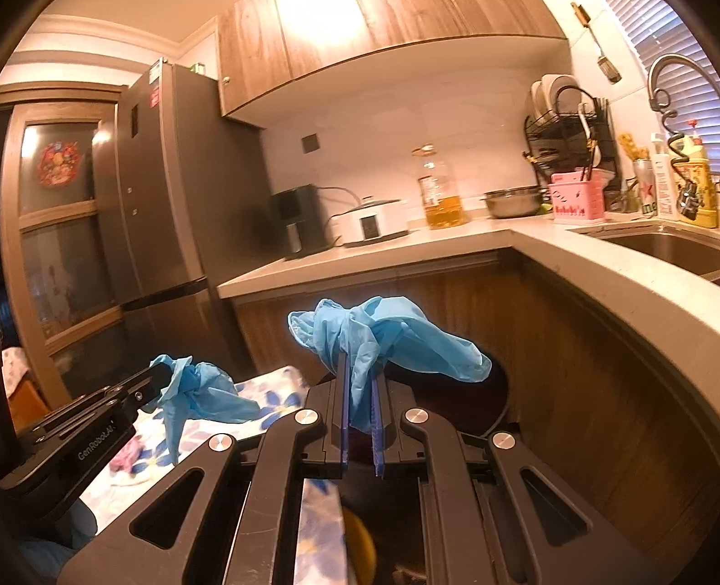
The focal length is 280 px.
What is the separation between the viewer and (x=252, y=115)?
1.08 m

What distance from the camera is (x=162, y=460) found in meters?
0.28

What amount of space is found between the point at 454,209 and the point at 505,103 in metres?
0.67

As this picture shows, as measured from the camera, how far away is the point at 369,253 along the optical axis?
78.3 centimetres

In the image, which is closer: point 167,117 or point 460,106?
point 167,117

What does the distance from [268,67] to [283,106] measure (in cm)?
24.1

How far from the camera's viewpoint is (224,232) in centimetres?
101.5

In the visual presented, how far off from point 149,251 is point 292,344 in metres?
0.67

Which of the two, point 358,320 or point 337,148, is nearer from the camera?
point 358,320

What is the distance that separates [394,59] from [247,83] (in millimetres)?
628

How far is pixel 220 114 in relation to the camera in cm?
97.2

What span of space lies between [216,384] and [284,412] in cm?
27.0

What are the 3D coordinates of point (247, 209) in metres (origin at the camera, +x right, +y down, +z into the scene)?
(-0.512, -0.380, 1.171)

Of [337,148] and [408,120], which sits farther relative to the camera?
[337,148]

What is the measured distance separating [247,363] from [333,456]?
1076 millimetres

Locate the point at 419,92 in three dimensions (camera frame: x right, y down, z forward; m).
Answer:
(0.285, -0.949, 1.070)

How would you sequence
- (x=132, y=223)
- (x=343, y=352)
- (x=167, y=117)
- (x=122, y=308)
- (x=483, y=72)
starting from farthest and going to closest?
(x=122, y=308), (x=483, y=72), (x=132, y=223), (x=167, y=117), (x=343, y=352)

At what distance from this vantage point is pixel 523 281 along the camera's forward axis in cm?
68.5

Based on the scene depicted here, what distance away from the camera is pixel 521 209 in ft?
2.99

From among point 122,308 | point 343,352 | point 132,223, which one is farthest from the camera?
point 122,308

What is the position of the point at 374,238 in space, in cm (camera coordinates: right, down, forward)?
(5.3, -19.5, 100.3)

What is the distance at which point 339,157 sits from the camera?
125.8cm

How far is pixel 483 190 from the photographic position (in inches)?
45.04
